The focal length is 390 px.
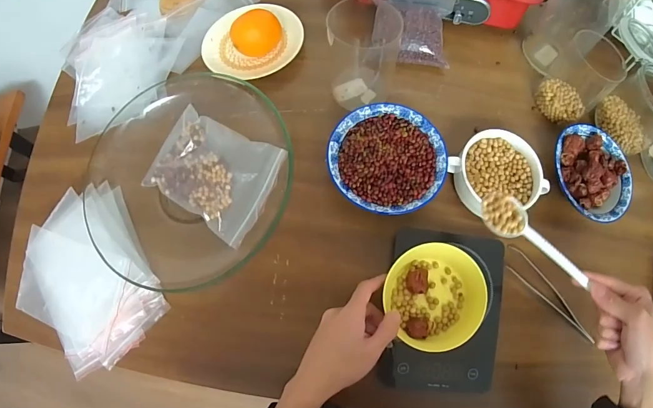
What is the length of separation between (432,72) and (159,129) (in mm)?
403

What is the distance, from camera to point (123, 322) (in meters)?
0.432

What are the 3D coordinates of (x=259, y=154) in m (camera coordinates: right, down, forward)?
(-0.084, -0.064, 0.482)

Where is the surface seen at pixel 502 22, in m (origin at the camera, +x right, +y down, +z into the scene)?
(0.275, -0.304, 0.525)

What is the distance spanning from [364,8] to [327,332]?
1.496 feet

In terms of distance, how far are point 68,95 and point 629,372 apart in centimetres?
88.3

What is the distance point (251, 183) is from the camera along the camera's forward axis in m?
0.472

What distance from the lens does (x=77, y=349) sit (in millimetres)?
419

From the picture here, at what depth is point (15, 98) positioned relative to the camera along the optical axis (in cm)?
91.8

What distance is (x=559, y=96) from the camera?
0.499 meters

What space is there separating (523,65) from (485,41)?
7.3 cm

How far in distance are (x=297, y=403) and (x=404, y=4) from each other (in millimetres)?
548

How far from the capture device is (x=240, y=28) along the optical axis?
1.619ft

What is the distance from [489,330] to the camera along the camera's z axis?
42.3 centimetres

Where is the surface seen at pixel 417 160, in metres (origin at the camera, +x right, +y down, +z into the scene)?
(0.111, -0.056, 0.466)

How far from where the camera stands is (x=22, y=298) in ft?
1.377

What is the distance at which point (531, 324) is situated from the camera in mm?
440

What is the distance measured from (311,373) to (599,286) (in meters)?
0.301
